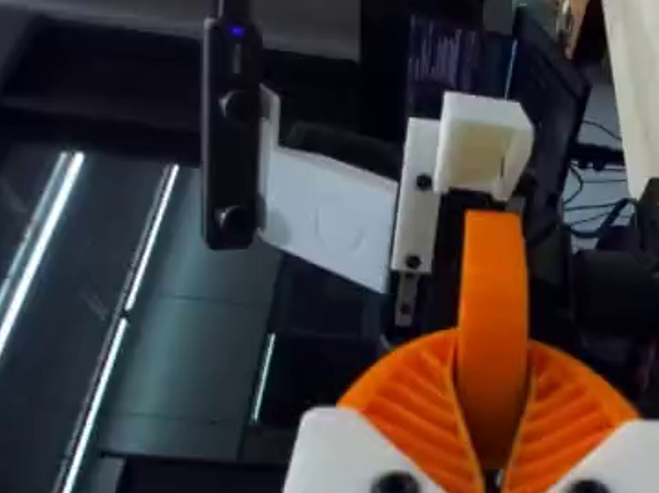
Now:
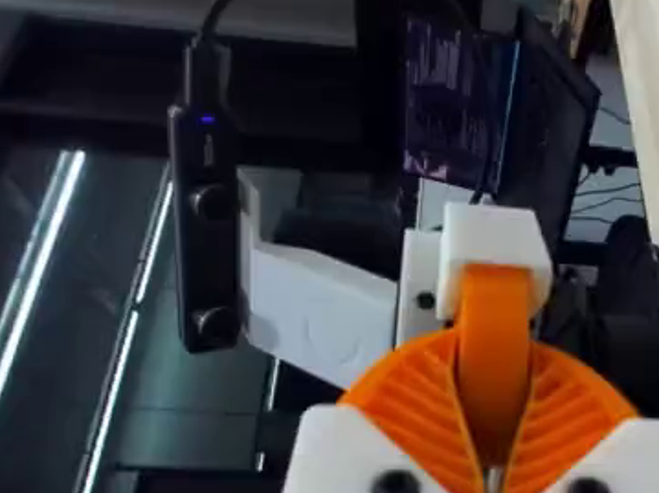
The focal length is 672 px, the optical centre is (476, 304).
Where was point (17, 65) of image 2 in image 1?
[22, 66]
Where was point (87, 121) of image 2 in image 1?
[89, 122]
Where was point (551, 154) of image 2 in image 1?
[544, 147]
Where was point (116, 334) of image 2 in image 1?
[104, 340]
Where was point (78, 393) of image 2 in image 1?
[64, 390]
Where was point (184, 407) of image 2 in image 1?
[170, 409]
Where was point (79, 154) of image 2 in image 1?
[79, 155]
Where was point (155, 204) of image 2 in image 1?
[149, 212]
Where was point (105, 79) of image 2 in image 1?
[108, 84]
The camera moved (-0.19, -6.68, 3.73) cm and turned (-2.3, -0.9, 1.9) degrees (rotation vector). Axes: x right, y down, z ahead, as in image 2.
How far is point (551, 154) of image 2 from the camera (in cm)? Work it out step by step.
Same point in image 1: (544, 147)
Lens distortion: small
With the camera's turn undone = (544, 147) rotated by (2.3, 0.9, -1.9) degrees = (550, 116)
Parallax in y = 116 − 154 = -38 px
Pixels from centre = 116 − 304 = -188 px
Depth = (focal length × move down − pixels from centre × move ahead) ÷ parallax = (672 × (-6.68) − (-188) × 3.73) ÷ (-38) = (-4488.96 − (-701.24)) ÷ (-38) = -3787.72 ÷ (-38) = 99.7 cm
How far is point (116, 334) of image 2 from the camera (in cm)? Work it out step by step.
Same point in image 1: (104, 340)
Lens distortion: small
With the camera's turn undone = (104, 340) rotated by (2.3, 0.9, -1.9) degrees = (119, 325)
Parallax in y = 325 − 334 = -9 px, too small to triangulate
Estimated depth ≈ 299.8 cm
